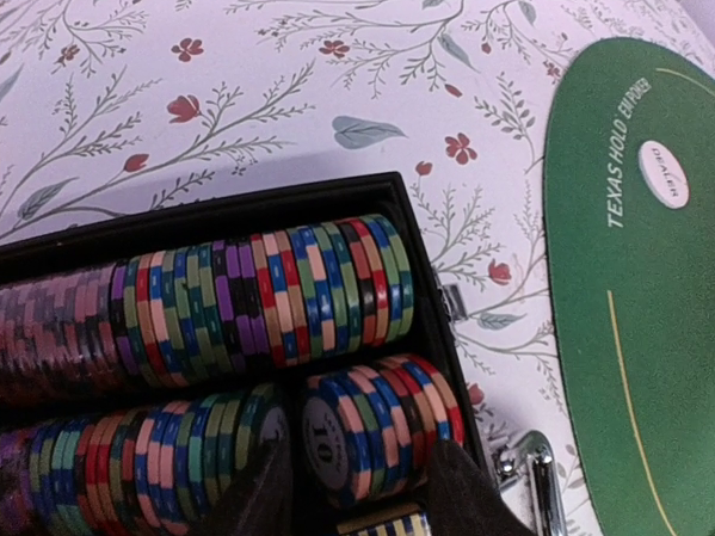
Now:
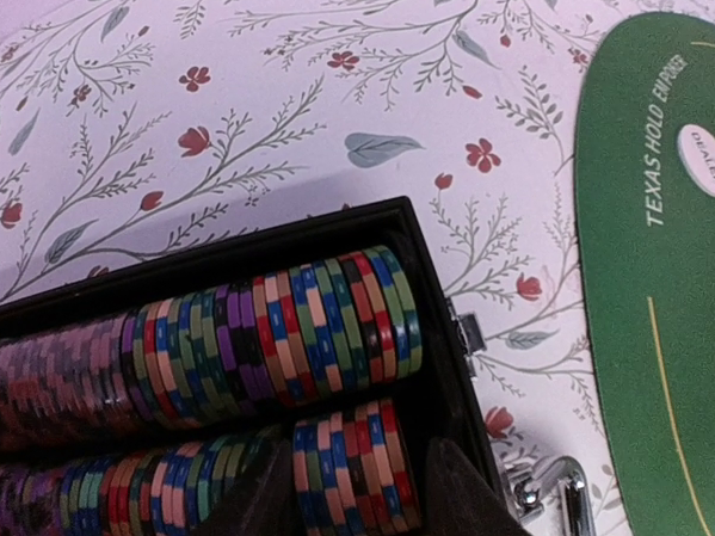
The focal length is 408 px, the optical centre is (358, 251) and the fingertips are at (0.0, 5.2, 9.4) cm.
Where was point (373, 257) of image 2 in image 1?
[368, 222]
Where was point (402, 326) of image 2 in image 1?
[397, 286]
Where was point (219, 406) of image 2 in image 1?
[209, 360]
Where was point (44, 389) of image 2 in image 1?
[20, 338]
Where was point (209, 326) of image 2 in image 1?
[207, 275]
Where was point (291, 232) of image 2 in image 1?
[289, 194]
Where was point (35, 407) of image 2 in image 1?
[7, 359]
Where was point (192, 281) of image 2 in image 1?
[185, 236]
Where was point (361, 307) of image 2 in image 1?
[359, 265]
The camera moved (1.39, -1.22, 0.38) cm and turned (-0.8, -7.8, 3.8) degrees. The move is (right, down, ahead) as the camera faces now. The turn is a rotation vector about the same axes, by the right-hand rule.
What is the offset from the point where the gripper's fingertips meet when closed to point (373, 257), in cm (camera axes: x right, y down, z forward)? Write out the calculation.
Match in image 1: (368, 222)
Lens distortion: small
Corrected for the turn = (368, 222) rotated by (0.8, 7.8, -3.8) degrees = (422, 213)
Shift in x = 422 - 373 = 49 px
Pixels from centre = 422 - 358 = 64 px
Depth = (focal length * move right - pixels from centre * move ahead) / shift = (408 * 1.39 - 64 * 0.38) / 49 = (567.12 - 24.32) / 49 = 542.8 / 49 = 11.1 cm
Right of the camera = (x - centre x) * depth / focal length = (373 - 358) * 11.1 / 408 = 0.4 cm
Down from the camera = (y - centre y) * depth / focal length = (257 - 251) * 11.1 / 408 = 0.2 cm
Offset = (right, down, depth) - fingertips = (0.4, 0.2, 11.1) - (0.0, 5.2, 9.4) = (0.4, -5.0, 1.7) cm
Between the fingers? no
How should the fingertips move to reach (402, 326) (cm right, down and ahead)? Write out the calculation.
Match in image 1: (397, 286)
Lens distortion: small
Corrected for the turn = (397, 286) rotated by (0.8, 7.8, -3.8) degrees = (456, 276)
Shift in x = 456 - 402 = 54 px
Pixels from centre = 456 - 358 = 98 px
Depth = (focal length * move right - pixels from centre * move ahead) / shift = (408 * 1.39 - 98 * 0.38) / 54 = (567.12 - 37.24) / 54 = 529.88 / 54 = 9.8 cm
Right of the camera = (x - centre x) * depth / focal length = (402 - 358) * 9.8 / 408 = 1.1 cm
Down from the camera = (y - centre y) * depth / focal length = (326 - 251) * 9.8 / 408 = 1.8 cm
Offset = (right, down, depth) - fingertips = (1.1, 1.8, 9.8) - (0.0, 5.2, 9.4) = (1.1, -3.4, 0.4) cm
Between the fingers? no
